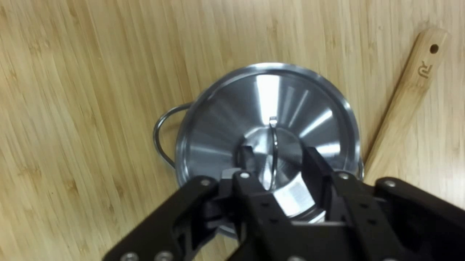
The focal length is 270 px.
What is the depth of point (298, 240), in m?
0.077
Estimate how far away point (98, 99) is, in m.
0.218
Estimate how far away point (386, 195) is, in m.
0.117
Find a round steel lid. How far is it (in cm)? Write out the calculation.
Pixel: (271, 99)
Opposite edges: (188, 111), (359, 160)
Apparent size = sqrt((359 - 188)^2 + (160 - 111)^2) = 178 px
True size ≈ 11.8 cm
Depth = focal length * true size / apparent size = 270 * 11.8 / 178 = 17.9 cm
